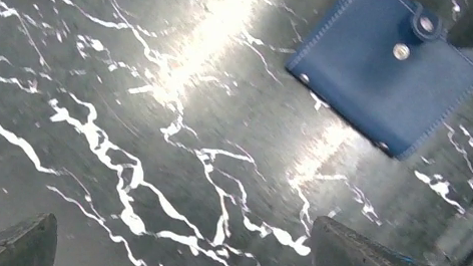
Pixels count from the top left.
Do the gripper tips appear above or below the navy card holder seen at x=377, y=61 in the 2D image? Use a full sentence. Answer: The gripper tips appear below the navy card holder seen at x=377, y=61 in the 2D image.
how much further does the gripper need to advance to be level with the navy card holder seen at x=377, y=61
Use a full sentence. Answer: Ignoring sideways offset, the navy card holder seen at x=377, y=61 is ahead of the fingertips along the gripper's pointing direction by 155 mm.
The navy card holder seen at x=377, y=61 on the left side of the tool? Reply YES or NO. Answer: NO.
